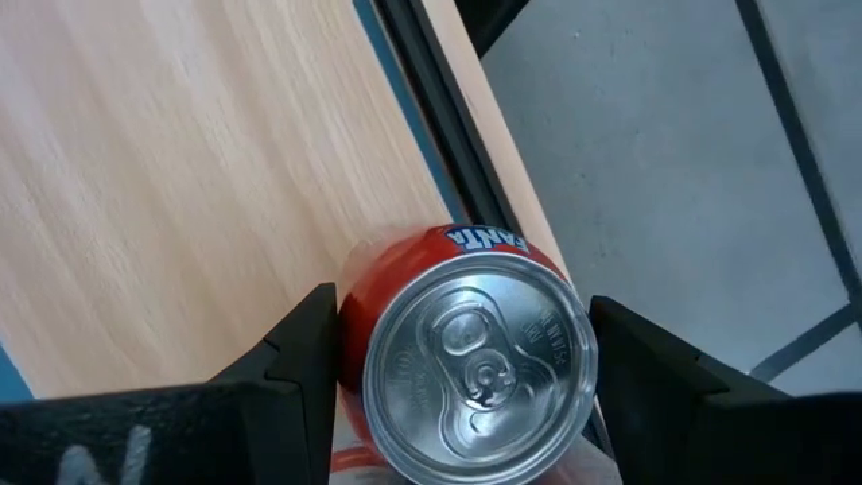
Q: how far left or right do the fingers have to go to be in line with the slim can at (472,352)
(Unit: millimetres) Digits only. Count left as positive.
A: 3
